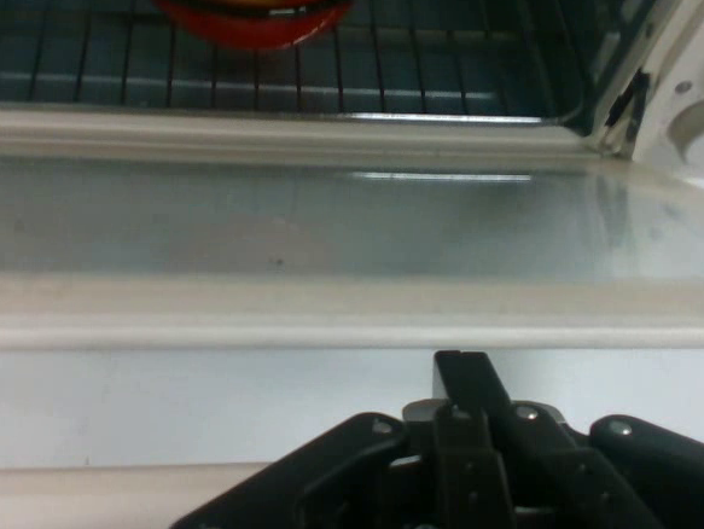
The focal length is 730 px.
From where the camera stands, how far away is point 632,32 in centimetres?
37.2

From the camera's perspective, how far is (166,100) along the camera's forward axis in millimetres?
431

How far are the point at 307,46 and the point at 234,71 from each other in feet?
0.16

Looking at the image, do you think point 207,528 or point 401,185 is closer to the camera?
point 207,528

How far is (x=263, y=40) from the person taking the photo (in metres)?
0.39

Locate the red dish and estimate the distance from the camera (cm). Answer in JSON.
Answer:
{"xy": [260, 13], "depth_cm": 36.0}

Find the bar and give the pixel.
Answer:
(79,504)

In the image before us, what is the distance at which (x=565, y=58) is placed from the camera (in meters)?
0.44

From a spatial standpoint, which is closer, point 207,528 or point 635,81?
point 207,528

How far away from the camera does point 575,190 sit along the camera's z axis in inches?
16.41

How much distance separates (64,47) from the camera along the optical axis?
44.0 cm

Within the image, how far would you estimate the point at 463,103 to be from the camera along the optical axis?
17.77 inches

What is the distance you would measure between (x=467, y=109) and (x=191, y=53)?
173 mm

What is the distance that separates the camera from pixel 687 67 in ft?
1.18

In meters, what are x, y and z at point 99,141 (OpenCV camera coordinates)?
(-0.136, -0.066, 0.395)

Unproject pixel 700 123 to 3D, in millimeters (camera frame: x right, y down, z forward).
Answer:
(180, -73, 382)

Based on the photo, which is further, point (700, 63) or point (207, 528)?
point (700, 63)

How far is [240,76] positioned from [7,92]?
133 mm

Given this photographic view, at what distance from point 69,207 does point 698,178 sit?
347mm
